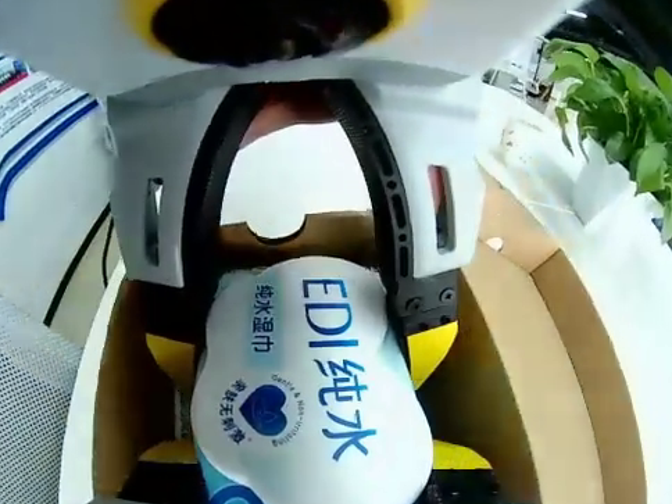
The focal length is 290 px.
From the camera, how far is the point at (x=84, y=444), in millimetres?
112 millimetres.
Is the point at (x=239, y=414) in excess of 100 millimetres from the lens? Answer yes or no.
No.
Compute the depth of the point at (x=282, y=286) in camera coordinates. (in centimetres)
9.9 centimetres.
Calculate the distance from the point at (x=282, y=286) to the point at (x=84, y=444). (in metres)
0.193 metres.
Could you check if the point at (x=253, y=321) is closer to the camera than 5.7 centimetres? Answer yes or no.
No.
